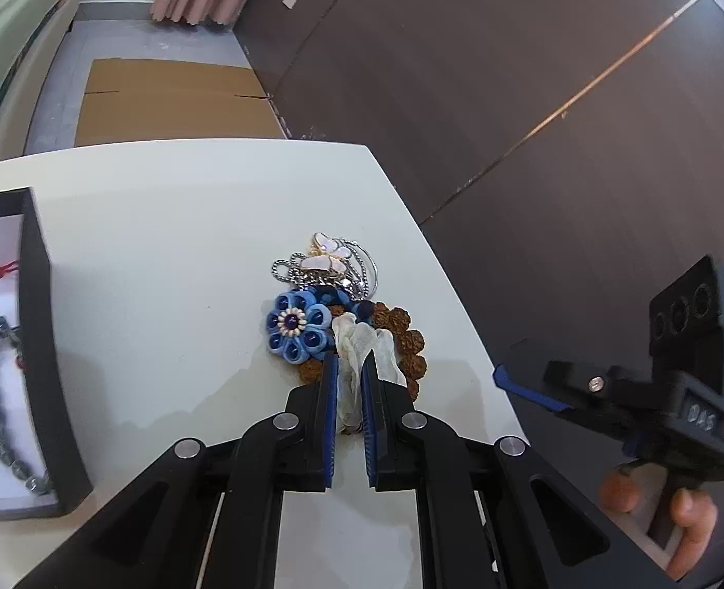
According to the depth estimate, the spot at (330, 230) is 0.240m from the camera.
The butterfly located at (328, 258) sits 0.213m from the camera.
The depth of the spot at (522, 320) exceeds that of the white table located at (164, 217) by 0.432m.
